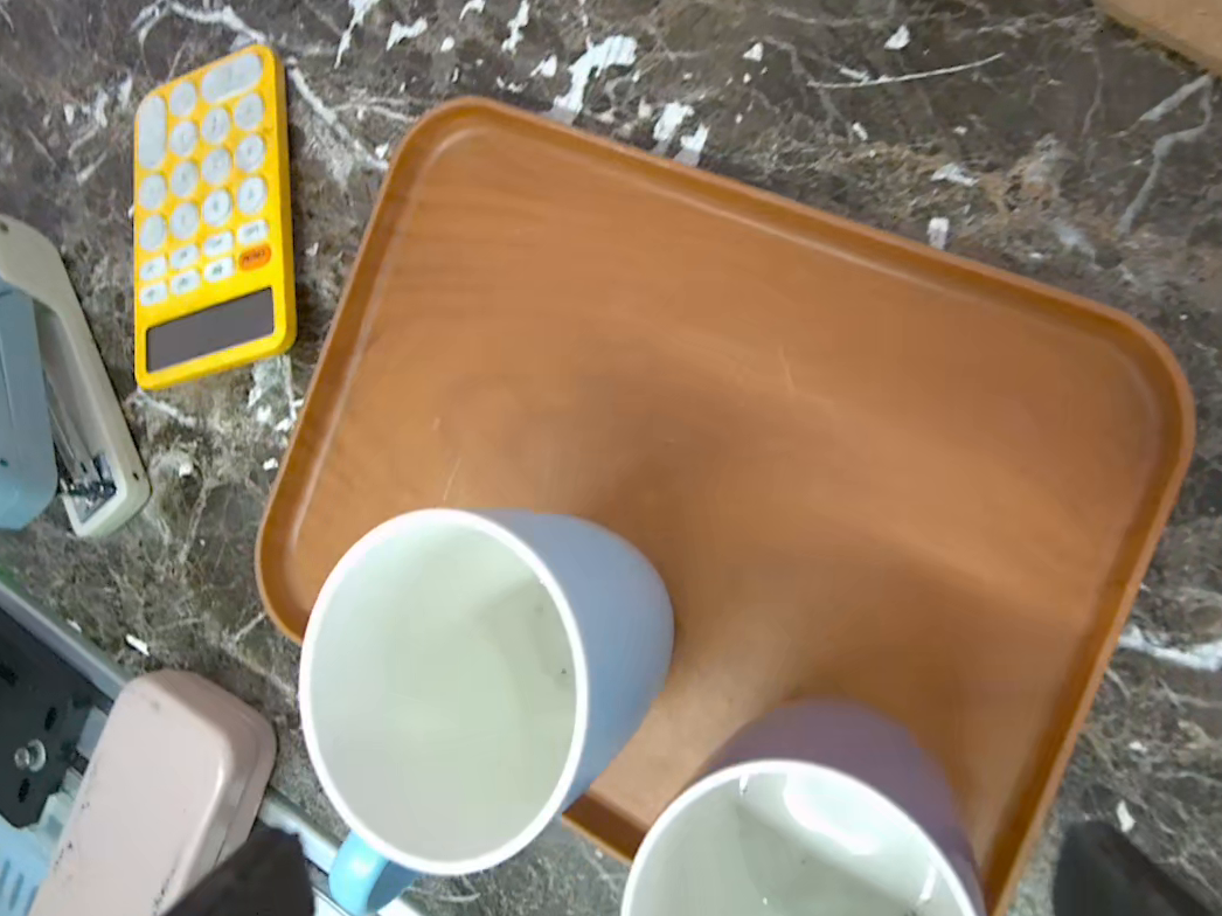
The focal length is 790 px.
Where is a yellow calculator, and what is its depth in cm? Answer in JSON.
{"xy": [212, 219], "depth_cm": 35.3}
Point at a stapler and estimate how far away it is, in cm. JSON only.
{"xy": [25, 417], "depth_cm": 33.9}
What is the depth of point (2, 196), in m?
0.421
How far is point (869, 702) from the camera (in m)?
0.262
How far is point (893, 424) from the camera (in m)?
0.267
